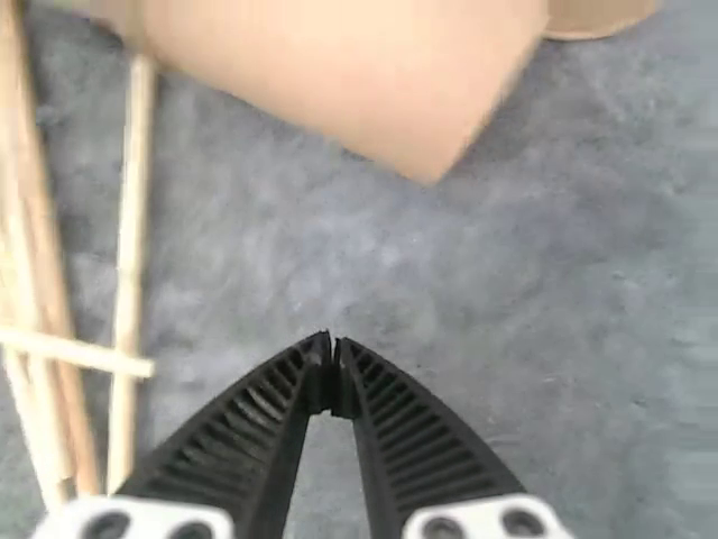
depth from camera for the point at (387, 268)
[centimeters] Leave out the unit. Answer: 15.7
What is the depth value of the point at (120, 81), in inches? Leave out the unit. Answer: 6.7
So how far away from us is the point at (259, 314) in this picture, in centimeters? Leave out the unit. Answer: 15.4
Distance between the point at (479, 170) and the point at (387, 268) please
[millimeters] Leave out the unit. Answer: 44
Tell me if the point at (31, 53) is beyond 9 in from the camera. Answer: no
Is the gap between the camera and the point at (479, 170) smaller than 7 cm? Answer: no
